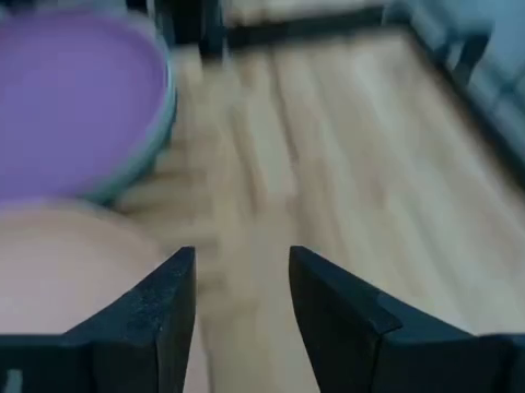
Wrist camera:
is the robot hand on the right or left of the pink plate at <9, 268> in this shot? right
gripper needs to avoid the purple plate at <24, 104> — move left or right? right
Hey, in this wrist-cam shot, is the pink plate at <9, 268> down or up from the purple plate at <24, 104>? down
